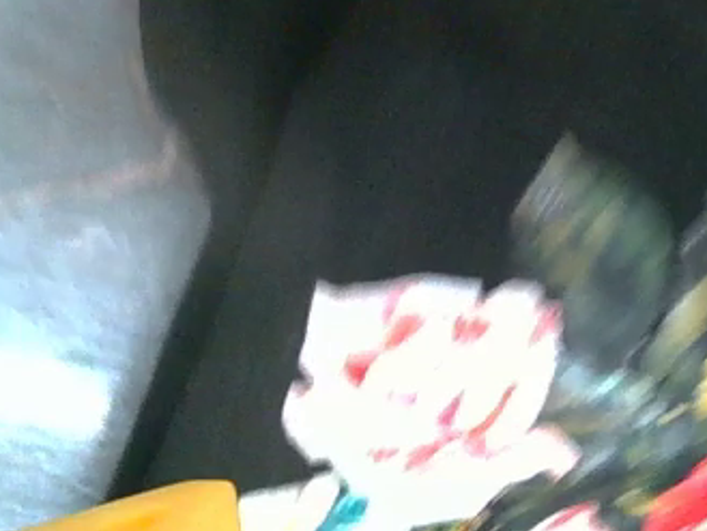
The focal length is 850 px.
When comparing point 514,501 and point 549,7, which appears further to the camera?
point 514,501

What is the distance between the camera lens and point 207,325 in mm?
169

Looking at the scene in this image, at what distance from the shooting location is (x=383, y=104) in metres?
0.16

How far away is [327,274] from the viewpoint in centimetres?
16.2

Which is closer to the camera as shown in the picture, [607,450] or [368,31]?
[368,31]

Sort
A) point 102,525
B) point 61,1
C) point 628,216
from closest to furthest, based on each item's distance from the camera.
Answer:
point 102,525
point 61,1
point 628,216

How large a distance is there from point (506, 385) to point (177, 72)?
8.7 cm

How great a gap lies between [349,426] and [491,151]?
6.0 cm

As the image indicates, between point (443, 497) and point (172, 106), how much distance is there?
0.09 metres

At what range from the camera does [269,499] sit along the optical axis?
17.4 centimetres

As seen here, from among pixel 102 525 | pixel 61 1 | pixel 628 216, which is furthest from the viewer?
pixel 628 216

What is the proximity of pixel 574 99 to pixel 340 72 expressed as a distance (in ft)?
0.15

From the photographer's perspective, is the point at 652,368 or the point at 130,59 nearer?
the point at 130,59

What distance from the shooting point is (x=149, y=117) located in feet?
0.50

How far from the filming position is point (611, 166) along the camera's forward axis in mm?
162

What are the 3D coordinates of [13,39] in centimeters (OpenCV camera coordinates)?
(-5.5, -3.7, 14.4)

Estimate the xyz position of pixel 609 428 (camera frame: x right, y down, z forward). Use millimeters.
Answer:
(54, 35, 176)

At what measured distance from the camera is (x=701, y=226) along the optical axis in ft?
0.54

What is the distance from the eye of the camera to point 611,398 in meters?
0.17

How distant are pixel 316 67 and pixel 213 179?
2.8 cm

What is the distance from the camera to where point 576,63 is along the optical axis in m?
0.16

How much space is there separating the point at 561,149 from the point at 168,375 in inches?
3.45

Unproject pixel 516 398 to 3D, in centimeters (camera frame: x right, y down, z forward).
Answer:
(3.3, 2.7, 17.2)
